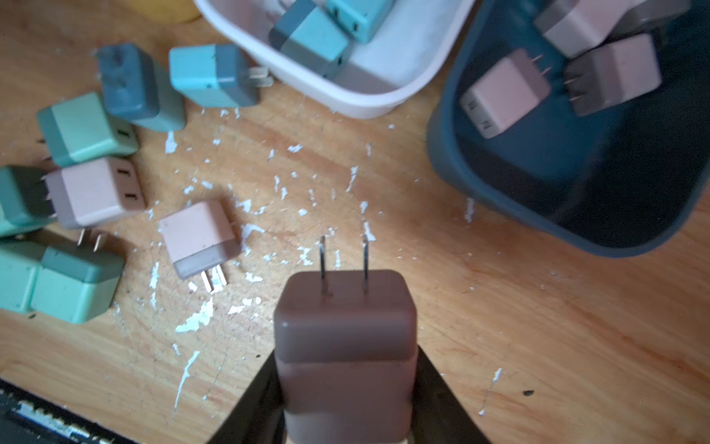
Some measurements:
Q1. Give the depth of the surface at 350,195 relative to the camera. I need it in centimetres.
A1. Roughly 20.9 cm.

Q2. Which is the closer of the two, the surface at 324,403 or the surface at 594,307?
A2. The surface at 324,403.

Q3. Does the surface at 142,143 lie beyond 40 cm of the camera? (Y/N)
A3. N.

Q4. depth from camera for the surface at 422,293
I need it in centimetres.
A4. Roughly 21.3 cm.

Q5. How far does the camera sit from the surface at 540,248? I need it in centimetres.
A5. Roughly 21.5 cm.

